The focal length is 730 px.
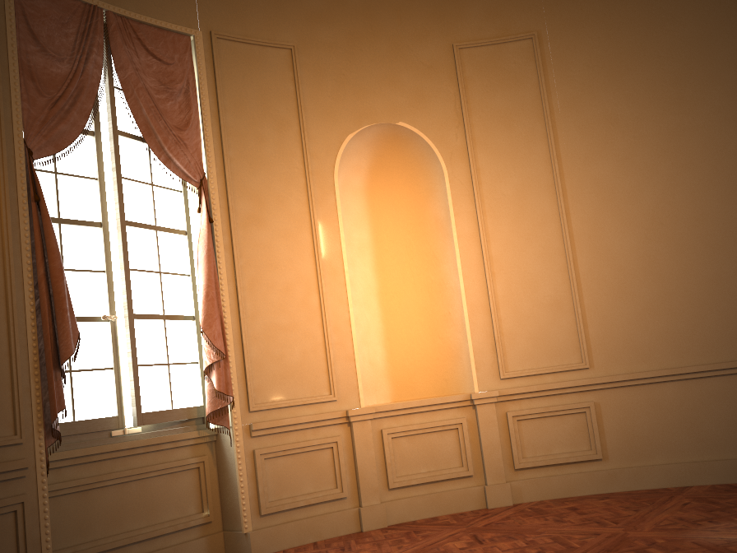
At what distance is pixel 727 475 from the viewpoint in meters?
5.30

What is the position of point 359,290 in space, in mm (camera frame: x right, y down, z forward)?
(-71, 120, 6053)

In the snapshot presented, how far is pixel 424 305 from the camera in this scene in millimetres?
6184

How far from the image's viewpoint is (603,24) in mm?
5999

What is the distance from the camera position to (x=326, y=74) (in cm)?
592

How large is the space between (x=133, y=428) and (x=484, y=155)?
11.3 ft

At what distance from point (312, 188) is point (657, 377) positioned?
9.97 feet

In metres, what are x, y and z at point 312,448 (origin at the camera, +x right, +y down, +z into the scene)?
(-0.40, 1.25, 5.27)

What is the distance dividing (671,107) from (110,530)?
5.07 m

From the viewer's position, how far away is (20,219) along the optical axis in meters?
4.14

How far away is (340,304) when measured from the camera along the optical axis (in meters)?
5.60

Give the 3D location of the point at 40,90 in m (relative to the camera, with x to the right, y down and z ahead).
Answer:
(-1.94, -1.10, 4.40)

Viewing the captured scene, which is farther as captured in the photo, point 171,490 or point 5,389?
point 171,490

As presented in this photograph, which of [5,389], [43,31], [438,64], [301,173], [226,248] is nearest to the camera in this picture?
[5,389]

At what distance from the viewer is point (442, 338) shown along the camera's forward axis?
608 centimetres

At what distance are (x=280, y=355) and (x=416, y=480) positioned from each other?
55.8 inches

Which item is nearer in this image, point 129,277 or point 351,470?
point 129,277

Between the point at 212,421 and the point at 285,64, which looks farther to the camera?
the point at 285,64

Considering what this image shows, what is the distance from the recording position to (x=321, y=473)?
17.3 feet

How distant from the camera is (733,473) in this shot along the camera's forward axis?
528cm

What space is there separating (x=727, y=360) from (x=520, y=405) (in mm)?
1577

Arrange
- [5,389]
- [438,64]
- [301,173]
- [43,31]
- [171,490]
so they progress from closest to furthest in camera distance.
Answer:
[5,389], [43,31], [171,490], [301,173], [438,64]

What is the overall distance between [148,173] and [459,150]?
248 centimetres
